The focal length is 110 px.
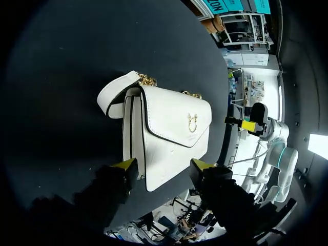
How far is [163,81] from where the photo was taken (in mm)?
196

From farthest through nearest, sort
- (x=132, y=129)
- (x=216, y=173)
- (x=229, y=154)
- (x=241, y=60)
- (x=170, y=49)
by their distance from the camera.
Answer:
(x=241, y=60), (x=229, y=154), (x=170, y=49), (x=132, y=129), (x=216, y=173)

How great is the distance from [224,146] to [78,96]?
1140mm

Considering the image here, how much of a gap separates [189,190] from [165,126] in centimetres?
190.4

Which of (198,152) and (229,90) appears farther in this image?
(229,90)

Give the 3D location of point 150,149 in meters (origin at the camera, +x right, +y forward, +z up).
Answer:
(-0.014, 0.113, -0.030)

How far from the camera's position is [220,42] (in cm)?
245.7

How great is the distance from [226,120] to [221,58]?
0.446 meters

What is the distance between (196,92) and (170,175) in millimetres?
239

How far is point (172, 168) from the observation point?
0.147 m

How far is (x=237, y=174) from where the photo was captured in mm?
3378

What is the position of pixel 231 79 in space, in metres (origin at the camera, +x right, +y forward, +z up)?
(2.347, 3.012, 1.443)

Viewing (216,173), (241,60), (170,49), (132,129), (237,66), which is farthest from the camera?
(237,66)

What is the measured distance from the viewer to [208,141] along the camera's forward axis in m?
0.421

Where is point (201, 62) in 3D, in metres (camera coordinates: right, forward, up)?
(0.122, 0.303, 0.192)

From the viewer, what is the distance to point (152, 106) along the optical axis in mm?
108

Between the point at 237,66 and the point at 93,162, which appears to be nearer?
the point at 93,162

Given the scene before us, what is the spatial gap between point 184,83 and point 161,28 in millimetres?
142

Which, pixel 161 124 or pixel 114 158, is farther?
pixel 114 158

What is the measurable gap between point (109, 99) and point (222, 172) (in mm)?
118

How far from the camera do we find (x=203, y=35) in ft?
1.030

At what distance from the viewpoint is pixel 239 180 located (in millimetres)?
3231

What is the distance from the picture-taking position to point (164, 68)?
19.3 cm
